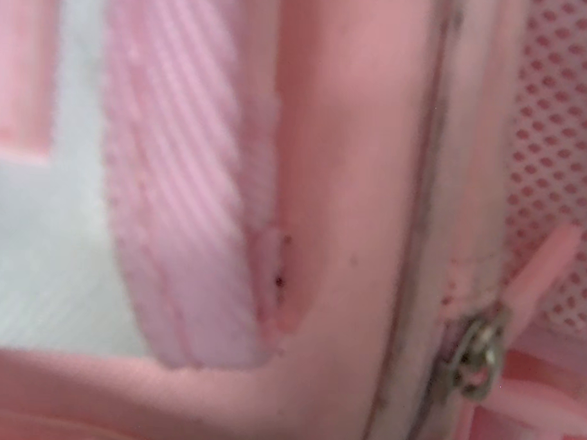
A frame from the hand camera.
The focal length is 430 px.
Point (156, 36) is at a depth of fifty millimetres.
Point (18, 280) is at a depth of fifty-six millimetres.
Point (42, 311) is at a depth of fifty-seven millimetres.
Point (4, 13) is at a depth of fifty-two millimetres.
